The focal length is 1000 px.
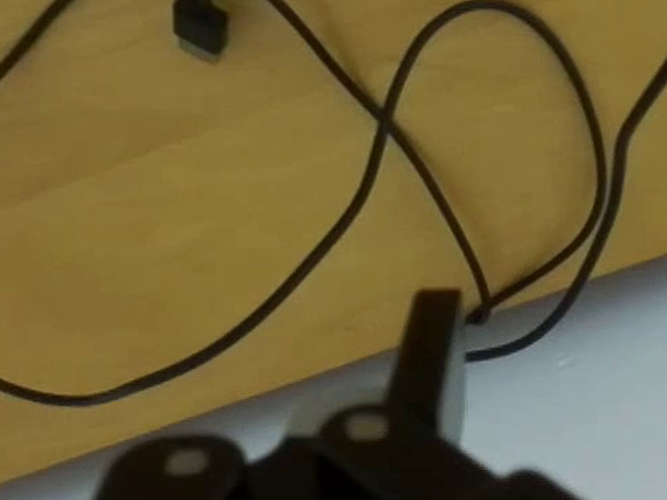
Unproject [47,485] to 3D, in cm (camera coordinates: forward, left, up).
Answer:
(44.6, 11.3, -9.6)

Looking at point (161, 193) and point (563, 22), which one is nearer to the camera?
point (563, 22)

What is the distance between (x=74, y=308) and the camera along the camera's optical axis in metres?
0.376

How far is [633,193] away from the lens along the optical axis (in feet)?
1.083

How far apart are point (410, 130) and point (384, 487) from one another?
22.9cm

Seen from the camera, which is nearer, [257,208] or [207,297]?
[257,208]

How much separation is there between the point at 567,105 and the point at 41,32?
0.522 ft

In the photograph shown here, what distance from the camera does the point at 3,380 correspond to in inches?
15.64

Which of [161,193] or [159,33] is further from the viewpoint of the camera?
[161,193]

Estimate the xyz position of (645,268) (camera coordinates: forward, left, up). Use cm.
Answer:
(36.4, -11.7, -0.7)

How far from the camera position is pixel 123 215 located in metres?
0.353

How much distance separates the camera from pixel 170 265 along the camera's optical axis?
0.363 metres

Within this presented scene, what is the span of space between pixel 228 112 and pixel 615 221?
0.133 m

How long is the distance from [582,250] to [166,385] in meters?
0.163

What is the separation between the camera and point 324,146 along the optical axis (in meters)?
0.331

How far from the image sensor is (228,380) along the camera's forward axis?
1.280 feet

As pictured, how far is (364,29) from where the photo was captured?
12.07 inches

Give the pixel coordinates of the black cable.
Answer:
(386, 119)
